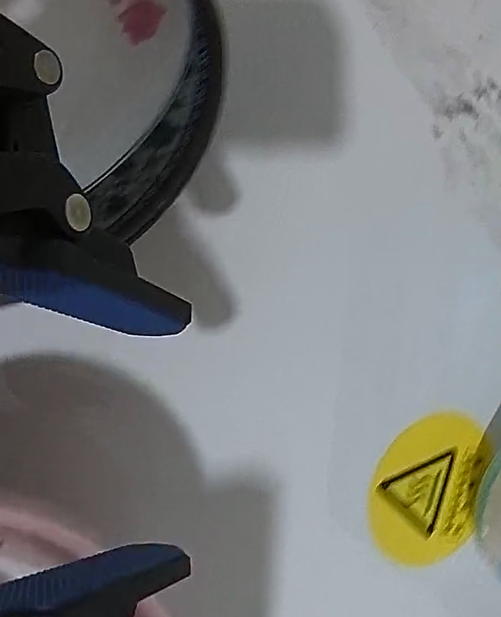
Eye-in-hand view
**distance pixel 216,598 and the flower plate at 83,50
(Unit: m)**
Measured in 3D, the distance from pixel 216,598 to the flower plate at 83,50 is 0.262 m.

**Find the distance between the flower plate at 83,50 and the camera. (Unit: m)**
The flower plate at 83,50 sits 0.195 m from the camera.

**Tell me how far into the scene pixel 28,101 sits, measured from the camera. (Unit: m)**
From the viewpoint of this photo, pixel 28,101 is 0.079 m away.

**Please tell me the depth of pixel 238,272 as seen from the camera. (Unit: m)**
From where the picture was taken, pixel 238,272 is about 0.229 m away.

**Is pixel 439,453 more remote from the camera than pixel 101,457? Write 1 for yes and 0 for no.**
1

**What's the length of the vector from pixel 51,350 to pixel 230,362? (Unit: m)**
distance from pixel 51,350 to pixel 230,362 is roughly 0.079 m

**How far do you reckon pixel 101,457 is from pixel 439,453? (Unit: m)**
The straight-line distance between pixel 101,457 and pixel 439,453 is 0.180 m.

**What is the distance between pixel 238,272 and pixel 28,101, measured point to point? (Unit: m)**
Going straight from pixel 238,272 to pixel 28,101 covers 0.155 m.

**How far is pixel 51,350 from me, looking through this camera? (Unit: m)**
The camera depth at pixel 51,350 is 0.204 m.

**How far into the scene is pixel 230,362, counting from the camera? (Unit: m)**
In this image, the depth of pixel 230,362 is roughly 0.228 m.

